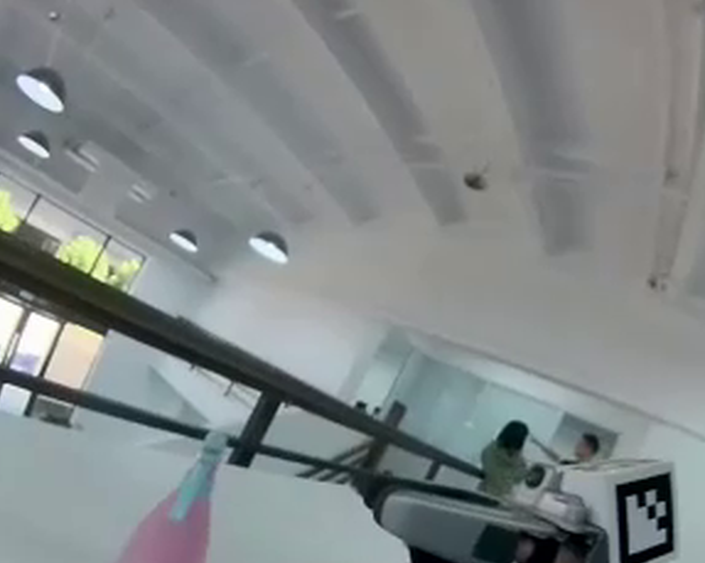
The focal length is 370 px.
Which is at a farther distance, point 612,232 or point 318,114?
point 318,114

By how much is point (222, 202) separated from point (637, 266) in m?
6.750

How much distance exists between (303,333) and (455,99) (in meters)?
4.047

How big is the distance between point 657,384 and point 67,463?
4466 mm

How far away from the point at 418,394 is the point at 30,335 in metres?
7.461

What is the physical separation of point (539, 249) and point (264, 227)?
16.710ft

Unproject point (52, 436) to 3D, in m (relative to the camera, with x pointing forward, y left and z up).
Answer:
(0.539, 0.562, -0.244)

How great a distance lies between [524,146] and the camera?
3.402m

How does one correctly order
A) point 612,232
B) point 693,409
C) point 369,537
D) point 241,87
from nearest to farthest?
point 369,537
point 693,409
point 612,232
point 241,87

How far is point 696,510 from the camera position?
217.8 cm

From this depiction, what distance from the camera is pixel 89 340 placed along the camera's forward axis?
21.346 feet

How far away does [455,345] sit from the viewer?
4.569 metres

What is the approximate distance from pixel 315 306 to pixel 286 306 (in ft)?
2.112

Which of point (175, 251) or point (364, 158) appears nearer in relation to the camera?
point (364, 158)

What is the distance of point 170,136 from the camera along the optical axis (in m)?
5.878

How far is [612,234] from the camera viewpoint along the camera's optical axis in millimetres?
3671

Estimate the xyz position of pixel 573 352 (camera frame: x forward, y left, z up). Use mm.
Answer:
(3705, -2445, -667)

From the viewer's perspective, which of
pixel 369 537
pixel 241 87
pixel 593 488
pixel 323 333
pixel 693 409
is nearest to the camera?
pixel 593 488

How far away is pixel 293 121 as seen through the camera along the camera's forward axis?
496.5 cm

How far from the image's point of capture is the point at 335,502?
1063 millimetres

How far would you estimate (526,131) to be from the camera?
3.304m

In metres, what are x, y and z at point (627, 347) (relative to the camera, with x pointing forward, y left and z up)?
(3.413, -2.942, -0.534)

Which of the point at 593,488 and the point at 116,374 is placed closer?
the point at 593,488
